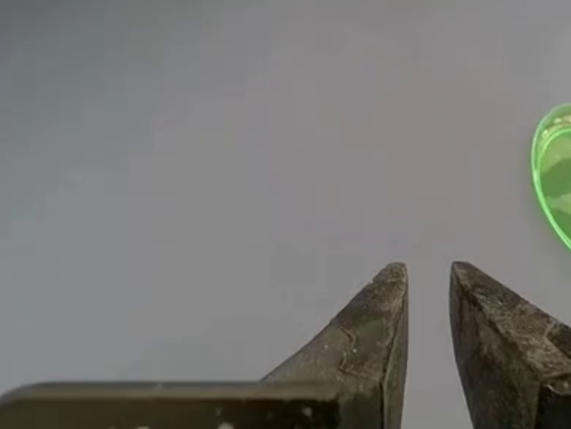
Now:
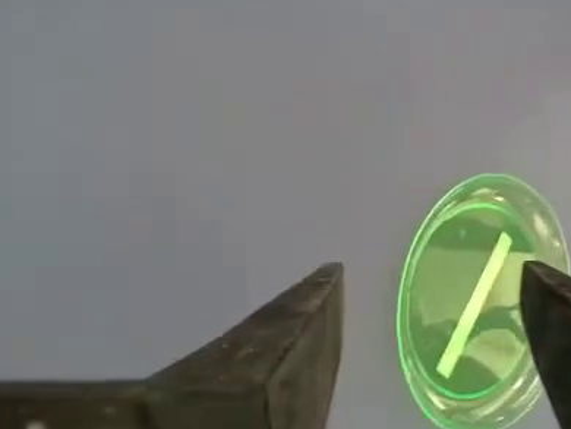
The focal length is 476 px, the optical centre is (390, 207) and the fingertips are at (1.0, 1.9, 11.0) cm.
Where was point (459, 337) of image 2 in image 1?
out of view
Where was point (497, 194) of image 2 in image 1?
[567, 118]
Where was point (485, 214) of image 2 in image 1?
[565, 136]
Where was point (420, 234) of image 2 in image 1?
[534, 166]
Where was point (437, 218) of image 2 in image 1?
[538, 152]
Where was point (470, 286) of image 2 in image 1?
out of view
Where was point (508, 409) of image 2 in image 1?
out of view
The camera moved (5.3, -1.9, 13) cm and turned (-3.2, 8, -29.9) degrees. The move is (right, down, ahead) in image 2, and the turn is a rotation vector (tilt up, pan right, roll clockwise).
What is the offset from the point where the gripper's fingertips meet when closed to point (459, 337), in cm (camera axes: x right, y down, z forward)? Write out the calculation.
Same point in image 1: out of view, so can't triangulate
Estimated depth ≈ 27.8 cm
Right of the camera = (x - centre x) * depth / focal length = (459 - 390) * 27.8 / 476 = 4.0 cm
Down from the camera = (y - centre y) * depth / focal length = (337 - 207) * 27.8 / 476 = 7.6 cm
Offset = (right, down, depth) - fingertips = (4.0, 7.6, 27.8) - (1.0, 1.9, 11.0) = (3.0, 5.7, 16.8) cm
Would the fingertips close on that exact spot? no
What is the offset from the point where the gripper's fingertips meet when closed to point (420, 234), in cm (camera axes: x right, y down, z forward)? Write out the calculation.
Same point in image 1: (534, 166)
Lens distortion: small
Without the rotation = (534, 166) rotated by (3.2, -8, 29.9) degrees = (475, 200)
Parallax in x = 475 - 420 = 55 px
Pixels from centre = 475 - 390 = 85 px
Depth = (focal length * move right - pixels from centre * move ahead) / parallax = (476 * 5.3 - 85 * 13) / 55 = (2522.8 - 1105) / 55 = 1417.8 / 55 = 25.8 cm
Right of the camera = (x - centre x) * depth / focal length = (420 - 390) * 25.8 / 476 = 1.6 cm
Down from the camera = (y - centre y) * depth / focal length = (234 - 207) * 25.8 / 476 = 1.5 cm
Offset = (right, down, depth) - fingertips = (1.6, 1.5, 25.8) - (1.0, 1.9, 11.0) = (0.6, -0.4, 14.8) cm
Would the fingertips close on that exact spot? no
